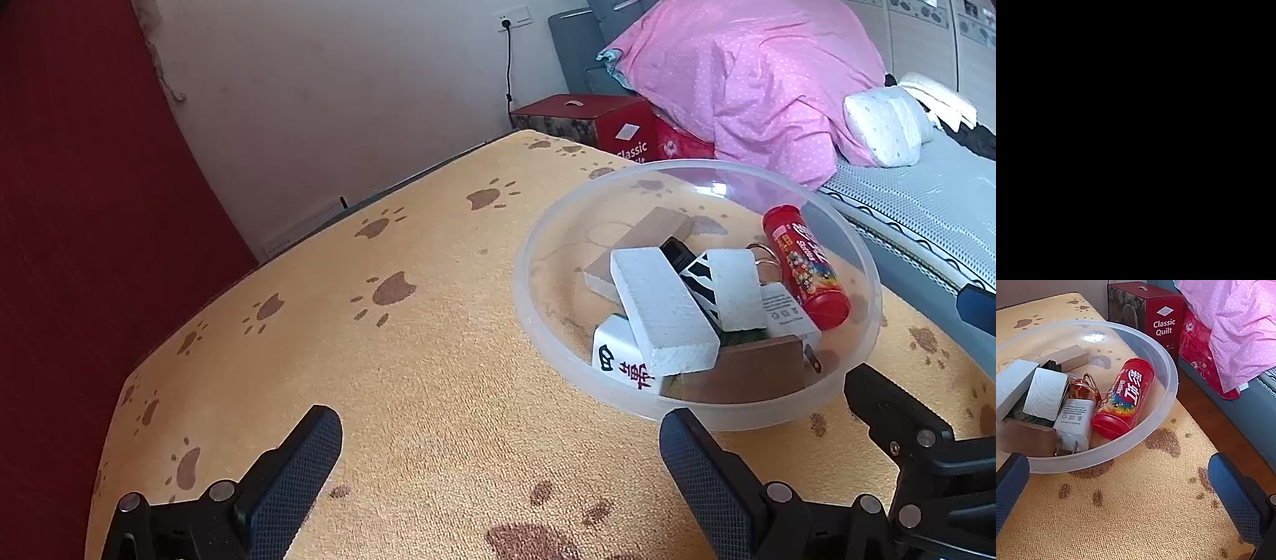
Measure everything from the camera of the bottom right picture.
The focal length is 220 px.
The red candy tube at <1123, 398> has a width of 32 mm.
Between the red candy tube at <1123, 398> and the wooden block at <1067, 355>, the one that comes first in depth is the red candy tube.
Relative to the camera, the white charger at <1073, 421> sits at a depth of 169 mm.
